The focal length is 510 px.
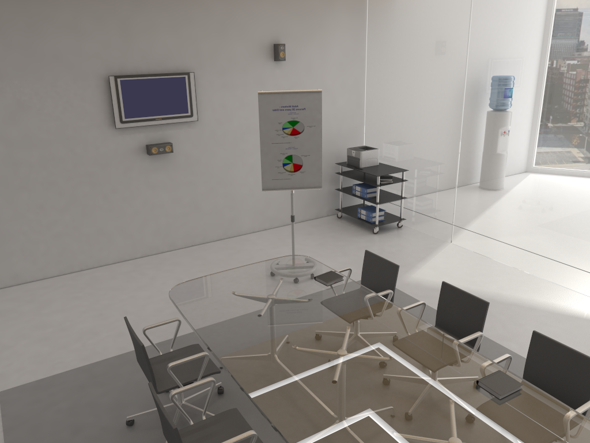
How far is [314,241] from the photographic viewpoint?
274 inches

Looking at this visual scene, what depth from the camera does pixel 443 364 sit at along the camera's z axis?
3.02 metres

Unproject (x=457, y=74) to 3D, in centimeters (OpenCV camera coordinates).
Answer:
(197, -178, 620)

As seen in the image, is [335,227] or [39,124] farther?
[335,227]

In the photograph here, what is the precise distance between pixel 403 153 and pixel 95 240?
4261mm

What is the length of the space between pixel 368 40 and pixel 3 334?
592cm

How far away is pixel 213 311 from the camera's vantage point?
3691 mm

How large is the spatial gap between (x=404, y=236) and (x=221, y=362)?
4.48m

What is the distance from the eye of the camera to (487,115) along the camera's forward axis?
234 inches

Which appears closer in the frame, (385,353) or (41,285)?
(385,353)

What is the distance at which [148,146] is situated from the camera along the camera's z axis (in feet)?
20.1

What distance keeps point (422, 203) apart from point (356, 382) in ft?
15.2

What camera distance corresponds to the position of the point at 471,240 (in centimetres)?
649

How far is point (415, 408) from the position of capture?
8.73 ft

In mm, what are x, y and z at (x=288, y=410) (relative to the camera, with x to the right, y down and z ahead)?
(-32, 986, 2670)

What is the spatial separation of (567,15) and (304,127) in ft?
9.09

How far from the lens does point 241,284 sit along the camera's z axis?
4.10m

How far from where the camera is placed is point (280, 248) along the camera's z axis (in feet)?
22.1

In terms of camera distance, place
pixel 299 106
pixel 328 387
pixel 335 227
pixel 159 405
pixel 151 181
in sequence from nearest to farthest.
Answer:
pixel 159 405 → pixel 328 387 → pixel 299 106 → pixel 151 181 → pixel 335 227

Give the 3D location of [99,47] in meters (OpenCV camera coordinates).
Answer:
(-2.16, -1.92, 5.64)

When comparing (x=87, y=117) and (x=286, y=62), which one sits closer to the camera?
(x=87, y=117)

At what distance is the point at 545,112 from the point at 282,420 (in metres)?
4.38

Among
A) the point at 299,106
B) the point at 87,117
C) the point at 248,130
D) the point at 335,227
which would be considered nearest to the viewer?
the point at 299,106
